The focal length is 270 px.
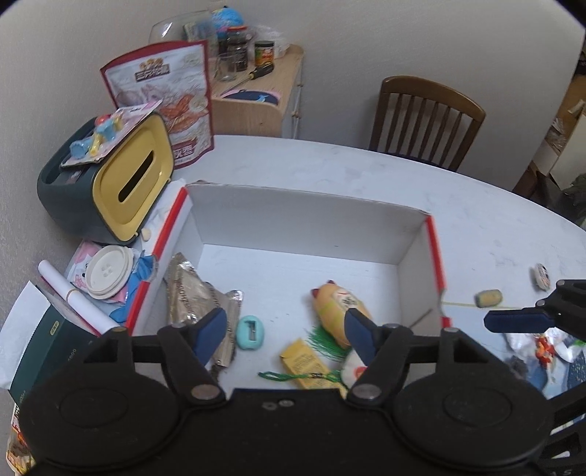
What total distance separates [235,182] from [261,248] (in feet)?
0.49

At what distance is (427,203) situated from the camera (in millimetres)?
444

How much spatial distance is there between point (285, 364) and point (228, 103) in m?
0.48

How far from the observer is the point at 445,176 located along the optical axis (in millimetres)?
494

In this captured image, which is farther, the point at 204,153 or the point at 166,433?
the point at 204,153

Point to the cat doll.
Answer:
(338, 311)

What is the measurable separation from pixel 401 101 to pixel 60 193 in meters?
1.09

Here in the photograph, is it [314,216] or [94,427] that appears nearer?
[94,427]

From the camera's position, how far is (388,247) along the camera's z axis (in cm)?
33.5

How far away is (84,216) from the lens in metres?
0.28

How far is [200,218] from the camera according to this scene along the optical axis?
32.9 centimetres

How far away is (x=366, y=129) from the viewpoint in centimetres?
111.1

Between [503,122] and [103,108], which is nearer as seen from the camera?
[103,108]

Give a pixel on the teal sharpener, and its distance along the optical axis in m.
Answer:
[250,332], 0.293 m

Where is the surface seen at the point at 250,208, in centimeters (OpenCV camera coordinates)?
(-4.4, -4.9, 31.1)

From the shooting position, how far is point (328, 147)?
0.52m

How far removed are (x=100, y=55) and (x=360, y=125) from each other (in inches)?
41.10

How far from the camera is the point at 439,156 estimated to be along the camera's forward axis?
1.03 metres

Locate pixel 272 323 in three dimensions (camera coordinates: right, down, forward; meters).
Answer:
(-0.019, 0.087, 0.316)
